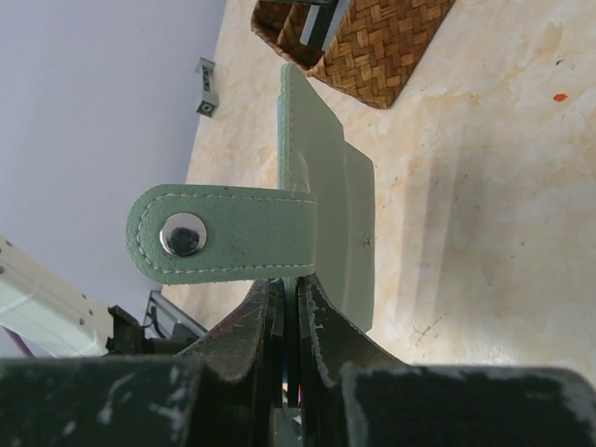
| Euclidean distance to the grey-green folding card holder at pixel x=209, y=233 from fingertips | 5.7cm |
